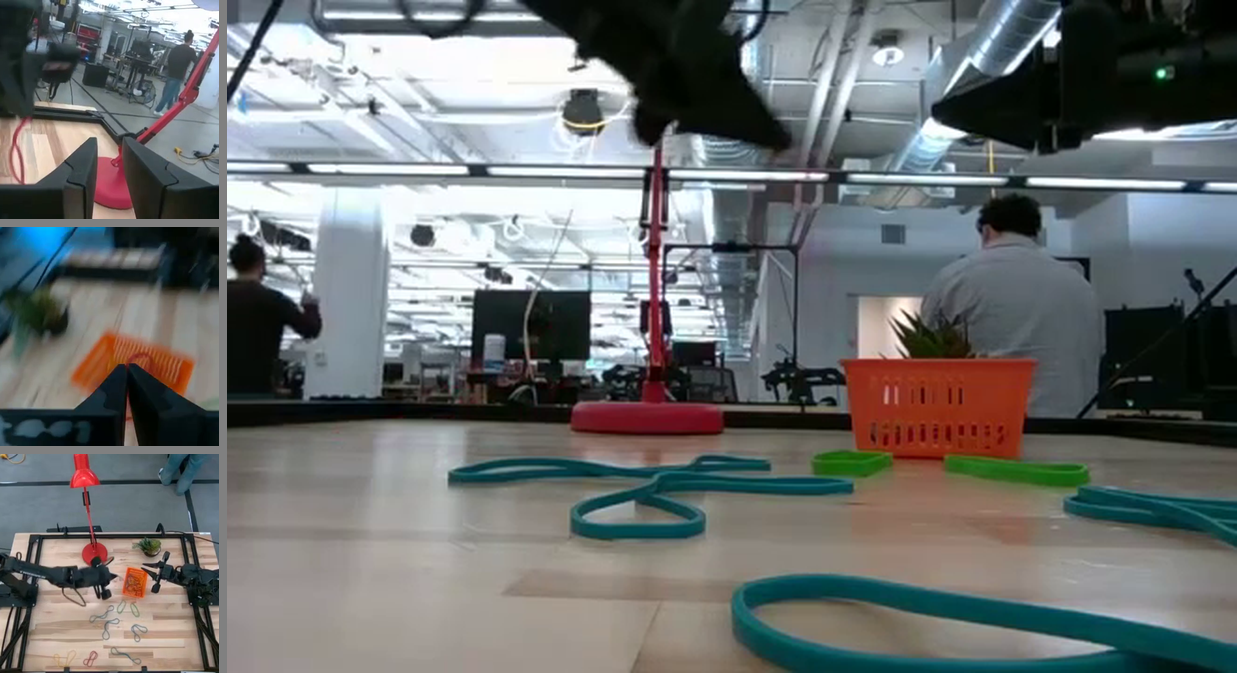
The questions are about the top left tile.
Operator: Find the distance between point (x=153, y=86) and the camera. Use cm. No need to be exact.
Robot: about 477 centimeters
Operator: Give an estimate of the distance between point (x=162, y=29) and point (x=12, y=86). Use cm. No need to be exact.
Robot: about 537 centimeters
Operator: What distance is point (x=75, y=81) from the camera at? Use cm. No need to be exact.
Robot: about 459 centimeters
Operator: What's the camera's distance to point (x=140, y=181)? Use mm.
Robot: about 80 millimeters
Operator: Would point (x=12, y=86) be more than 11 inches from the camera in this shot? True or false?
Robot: false
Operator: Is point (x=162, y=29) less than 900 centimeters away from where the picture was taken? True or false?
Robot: true
